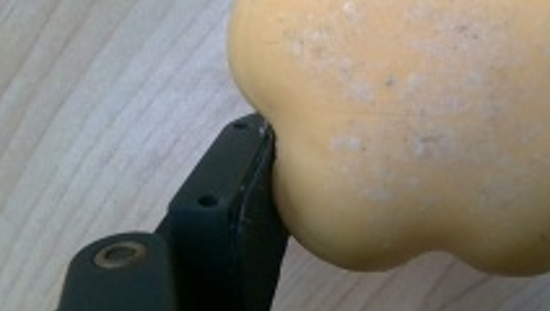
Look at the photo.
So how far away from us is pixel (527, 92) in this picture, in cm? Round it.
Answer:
6 cm
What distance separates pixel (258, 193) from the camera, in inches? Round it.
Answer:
3 in
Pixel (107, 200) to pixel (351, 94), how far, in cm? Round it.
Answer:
11 cm
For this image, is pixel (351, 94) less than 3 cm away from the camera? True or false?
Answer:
false
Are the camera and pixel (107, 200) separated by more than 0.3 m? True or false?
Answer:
false
